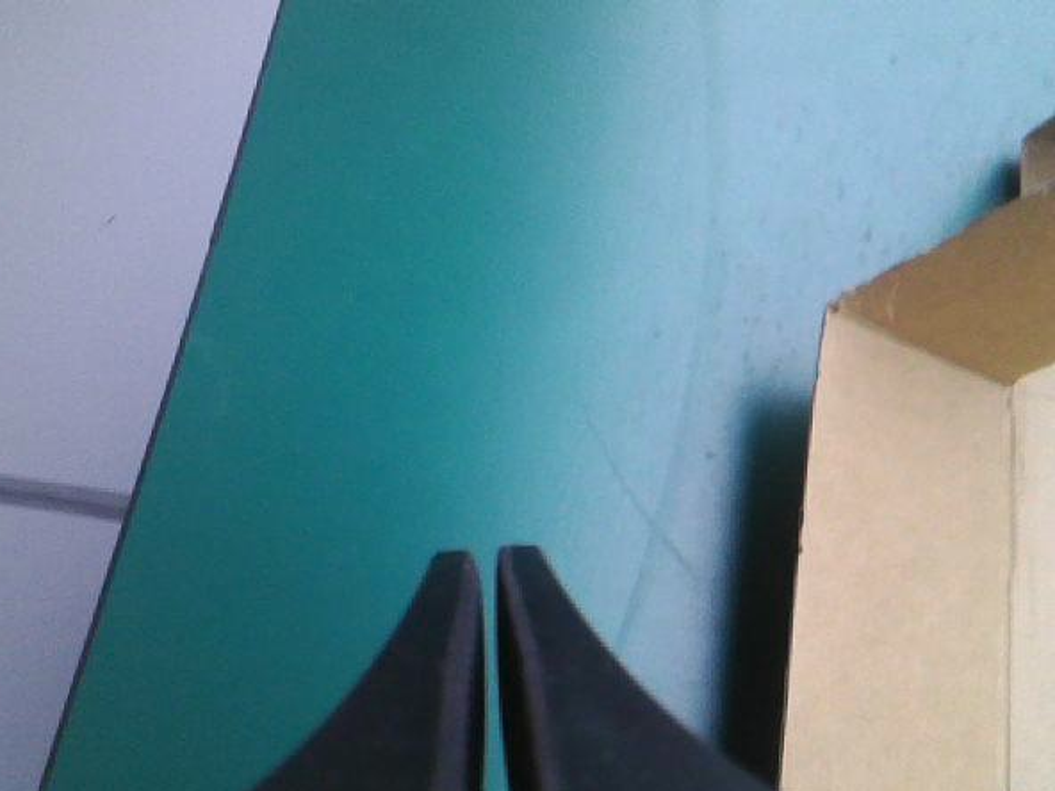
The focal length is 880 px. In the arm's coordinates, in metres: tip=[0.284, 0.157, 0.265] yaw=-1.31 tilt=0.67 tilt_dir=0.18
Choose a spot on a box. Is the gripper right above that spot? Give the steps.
Box: at (918, 747)
Going straight down, the gripper lands at: (451, 642)
Gap right in the image: about 0.156 m
Gap up in the image: about -0.037 m
Image right, in the arm's axes = (cos(yaw), sin(yaw)) = (cos(-1.31), sin(-1.31)) = (0.258, -0.966)
Image up, in the arm's axes = (-sin(yaw), cos(yaw)) = (0.966, 0.258)
Move = gap right * image right + gap up * image up = 0.156 * (0.258, -0.966) + (-0.037) * (0.966, 0.258) = (0.005, -0.160) m
Goal = tip + move = (0.284, 0.157) + (0.005, -0.160) = (0.289, -0.003) m
Length of the move = sqrt(0.005^2 + (-0.160)^2) = 0.160 m
Lined up (within 0.02 m)? 0.160 >= 0.02, so no
